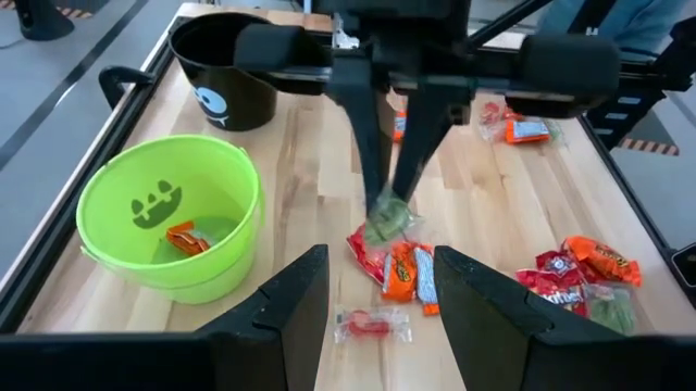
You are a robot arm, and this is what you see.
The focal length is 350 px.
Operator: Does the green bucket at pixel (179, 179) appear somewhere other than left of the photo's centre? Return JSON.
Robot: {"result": "no"}
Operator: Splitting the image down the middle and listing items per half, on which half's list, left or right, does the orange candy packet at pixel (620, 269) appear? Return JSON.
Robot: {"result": "right"}
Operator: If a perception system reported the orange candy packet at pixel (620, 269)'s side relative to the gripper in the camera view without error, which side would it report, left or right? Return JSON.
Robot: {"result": "right"}
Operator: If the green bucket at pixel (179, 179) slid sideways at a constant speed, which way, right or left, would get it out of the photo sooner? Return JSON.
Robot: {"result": "left"}
